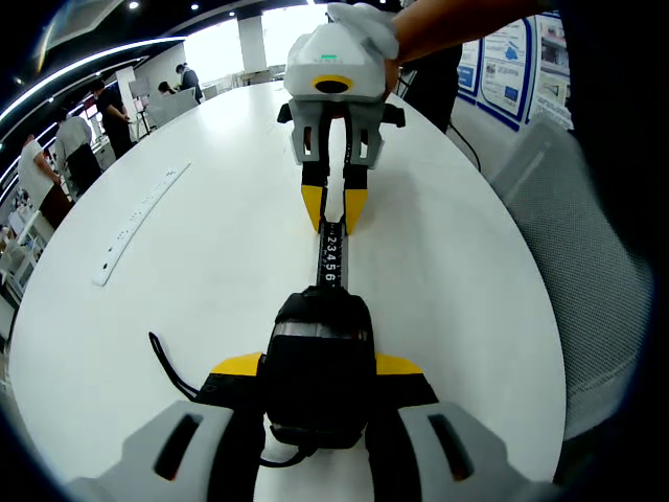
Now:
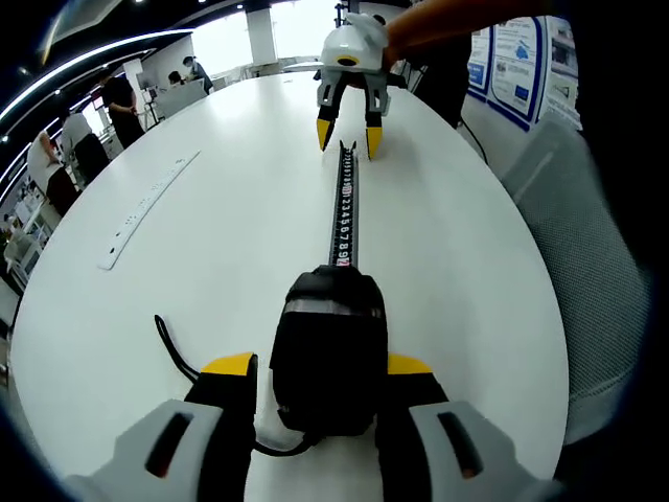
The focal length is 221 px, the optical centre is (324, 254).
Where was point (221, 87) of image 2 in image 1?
[212, 95]
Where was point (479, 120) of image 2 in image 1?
[468, 123]
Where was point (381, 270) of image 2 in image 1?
[371, 283]
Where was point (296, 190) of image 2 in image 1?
[285, 205]
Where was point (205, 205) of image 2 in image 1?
[195, 220]
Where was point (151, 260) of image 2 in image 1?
[143, 277]
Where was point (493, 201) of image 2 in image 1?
[484, 208]
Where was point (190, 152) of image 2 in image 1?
[181, 164]
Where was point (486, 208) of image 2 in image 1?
[477, 216]
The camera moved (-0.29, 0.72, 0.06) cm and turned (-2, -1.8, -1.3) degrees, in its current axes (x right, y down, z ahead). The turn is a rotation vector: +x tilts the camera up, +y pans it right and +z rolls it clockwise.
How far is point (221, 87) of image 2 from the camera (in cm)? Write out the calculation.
In image 1: (212, 95)
Lens distortion: too large to triangulate
Depth by eye ≈ 382.9 cm
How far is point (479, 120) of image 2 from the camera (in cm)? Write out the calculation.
In image 1: (468, 123)
Lens distortion: too large to triangulate
Depth by eye ≈ 157.8 cm
